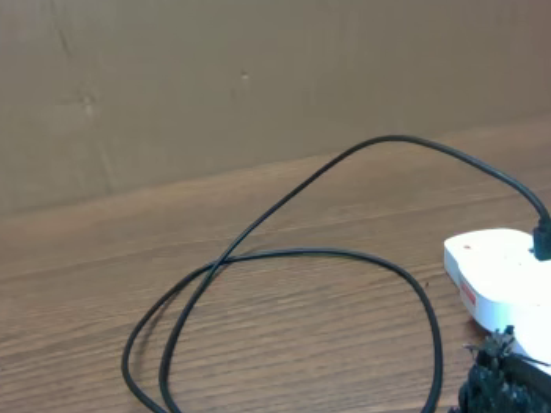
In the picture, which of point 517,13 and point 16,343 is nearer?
point 16,343

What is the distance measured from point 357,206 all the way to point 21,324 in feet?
1.085

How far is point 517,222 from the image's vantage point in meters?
0.451

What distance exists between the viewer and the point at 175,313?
41.1 cm

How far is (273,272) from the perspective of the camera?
1.440 ft

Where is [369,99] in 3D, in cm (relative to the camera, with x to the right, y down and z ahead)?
(11.2, -12.9, 62.4)

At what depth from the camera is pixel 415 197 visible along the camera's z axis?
1.690 ft

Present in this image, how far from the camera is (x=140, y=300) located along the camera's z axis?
43.2 cm

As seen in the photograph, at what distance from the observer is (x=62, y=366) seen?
0.373 metres

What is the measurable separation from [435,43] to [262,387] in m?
0.449

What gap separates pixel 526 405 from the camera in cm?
8.3

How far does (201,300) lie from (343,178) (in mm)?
232

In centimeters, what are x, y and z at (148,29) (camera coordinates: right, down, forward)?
(-14.5, -20.2, 55.9)

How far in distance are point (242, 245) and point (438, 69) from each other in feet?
1.069

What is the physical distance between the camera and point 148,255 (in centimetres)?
49.5

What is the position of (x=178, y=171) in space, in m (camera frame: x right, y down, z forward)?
(-0.125, -0.044, 0.641)

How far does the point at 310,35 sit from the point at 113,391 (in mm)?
428

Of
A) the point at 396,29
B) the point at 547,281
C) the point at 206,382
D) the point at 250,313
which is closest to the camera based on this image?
the point at 547,281

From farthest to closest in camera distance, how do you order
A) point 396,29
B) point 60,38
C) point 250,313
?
point 396,29, point 60,38, point 250,313

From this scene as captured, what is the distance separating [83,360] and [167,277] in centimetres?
10.7

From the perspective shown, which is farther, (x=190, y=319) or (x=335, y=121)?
(x=335, y=121)

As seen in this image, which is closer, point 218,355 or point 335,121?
point 218,355

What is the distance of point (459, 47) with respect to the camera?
60.6cm
